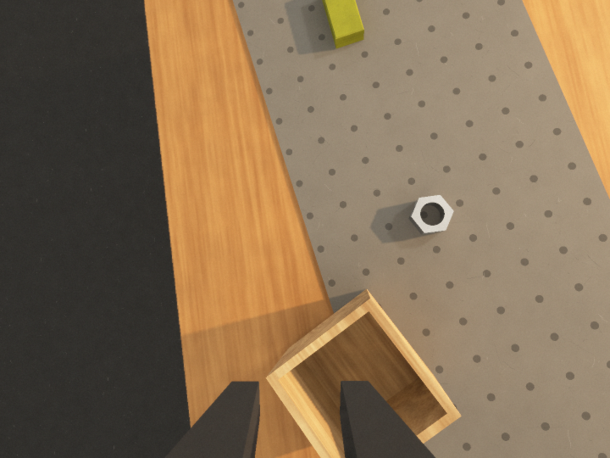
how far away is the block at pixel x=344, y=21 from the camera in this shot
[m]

~0.349m

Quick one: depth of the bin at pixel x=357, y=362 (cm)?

~33.4cm

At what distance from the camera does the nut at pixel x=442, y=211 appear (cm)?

~32.7cm

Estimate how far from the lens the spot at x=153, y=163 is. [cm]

~132.7cm

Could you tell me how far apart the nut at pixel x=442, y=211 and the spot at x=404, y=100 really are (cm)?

~11.6cm

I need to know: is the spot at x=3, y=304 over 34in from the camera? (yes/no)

yes

